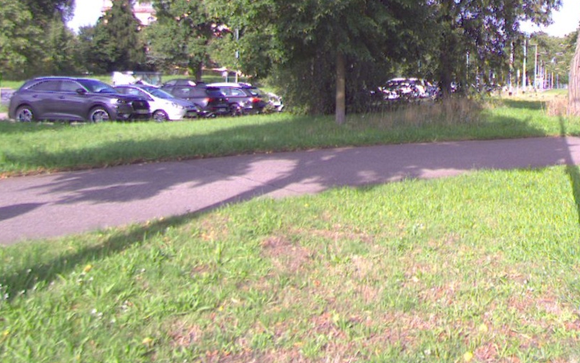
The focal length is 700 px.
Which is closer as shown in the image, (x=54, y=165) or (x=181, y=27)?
(x=54, y=165)

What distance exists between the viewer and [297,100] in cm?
2251

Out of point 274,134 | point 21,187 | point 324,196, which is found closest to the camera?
point 324,196

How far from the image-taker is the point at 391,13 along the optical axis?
15517mm

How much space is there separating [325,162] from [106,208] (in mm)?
4415

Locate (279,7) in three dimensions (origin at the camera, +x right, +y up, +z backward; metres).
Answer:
(-0.26, 4.24, -17.77)

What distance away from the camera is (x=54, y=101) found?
23.6 m

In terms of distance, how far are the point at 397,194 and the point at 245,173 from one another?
9.74 feet

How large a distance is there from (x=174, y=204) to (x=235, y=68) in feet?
32.0

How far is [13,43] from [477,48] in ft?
76.6

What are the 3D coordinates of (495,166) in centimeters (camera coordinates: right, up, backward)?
(336, 20, -1126)

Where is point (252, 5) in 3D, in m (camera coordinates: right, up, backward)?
(-0.88, 3.94, -16.40)

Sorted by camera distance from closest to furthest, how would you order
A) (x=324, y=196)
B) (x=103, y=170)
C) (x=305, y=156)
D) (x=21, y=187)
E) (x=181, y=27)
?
(x=324, y=196) < (x=21, y=187) < (x=103, y=170) < (x=305, y=156) < (x=181, y=27)

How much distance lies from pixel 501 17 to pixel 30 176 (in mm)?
21966

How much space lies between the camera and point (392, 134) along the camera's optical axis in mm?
14843

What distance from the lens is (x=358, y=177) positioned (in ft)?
33.1

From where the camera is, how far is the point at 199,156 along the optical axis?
39.6 ft

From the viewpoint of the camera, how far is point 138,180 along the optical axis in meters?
9.66

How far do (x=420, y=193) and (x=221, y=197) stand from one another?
232cm

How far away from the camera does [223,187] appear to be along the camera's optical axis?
29.9 ft

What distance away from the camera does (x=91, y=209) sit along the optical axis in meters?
7.87

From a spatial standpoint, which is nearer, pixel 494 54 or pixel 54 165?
pixel 54 165

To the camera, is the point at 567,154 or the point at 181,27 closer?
the point at 567,154
